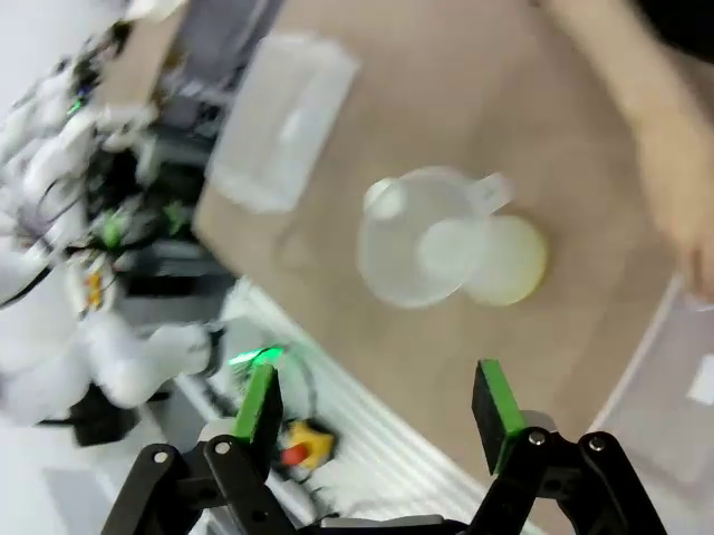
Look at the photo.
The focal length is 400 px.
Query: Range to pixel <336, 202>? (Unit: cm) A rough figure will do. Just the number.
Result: 63
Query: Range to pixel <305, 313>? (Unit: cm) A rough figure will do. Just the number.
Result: 66
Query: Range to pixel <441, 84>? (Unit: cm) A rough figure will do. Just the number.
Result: 52
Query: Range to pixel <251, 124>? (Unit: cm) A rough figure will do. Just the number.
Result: 74
